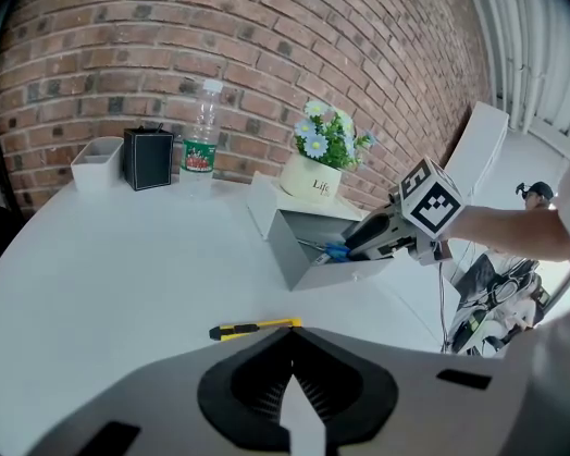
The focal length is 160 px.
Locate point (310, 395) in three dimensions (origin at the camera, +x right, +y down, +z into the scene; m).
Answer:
(0.016, 0.104, 0.072)

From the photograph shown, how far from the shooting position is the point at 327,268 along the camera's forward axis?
0.715 ft

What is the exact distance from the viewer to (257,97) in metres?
0.39

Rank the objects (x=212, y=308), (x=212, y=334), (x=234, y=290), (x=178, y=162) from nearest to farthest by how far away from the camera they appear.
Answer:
(x=212, y=334), (x=212, y=308), (x=234, y=290), (x=178, y=162)

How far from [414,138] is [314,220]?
0.87 meters

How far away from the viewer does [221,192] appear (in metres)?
0.40

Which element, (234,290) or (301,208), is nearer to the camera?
(234,290)

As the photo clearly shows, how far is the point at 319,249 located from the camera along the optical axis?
1.047 feet

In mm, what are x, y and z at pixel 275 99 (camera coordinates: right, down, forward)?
(-26, -365, 408)

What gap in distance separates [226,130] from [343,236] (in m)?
0.43

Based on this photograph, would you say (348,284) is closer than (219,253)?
No

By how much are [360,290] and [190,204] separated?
0.38m

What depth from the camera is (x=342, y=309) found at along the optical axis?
0.23m

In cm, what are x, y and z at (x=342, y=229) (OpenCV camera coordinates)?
(14.8, 0.2, 41.5)

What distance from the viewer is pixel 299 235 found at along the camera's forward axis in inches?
13.75

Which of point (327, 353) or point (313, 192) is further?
point (313, 192)

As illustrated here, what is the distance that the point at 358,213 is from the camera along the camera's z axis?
0.40m

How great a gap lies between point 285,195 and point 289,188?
19 millimetres

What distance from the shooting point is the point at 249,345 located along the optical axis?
2.92 inches

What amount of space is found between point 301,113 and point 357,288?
510mm

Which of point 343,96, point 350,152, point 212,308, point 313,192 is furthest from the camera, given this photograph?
point 343,96

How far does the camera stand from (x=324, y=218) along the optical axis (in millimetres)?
362

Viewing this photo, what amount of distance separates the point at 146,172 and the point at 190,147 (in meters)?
0.12
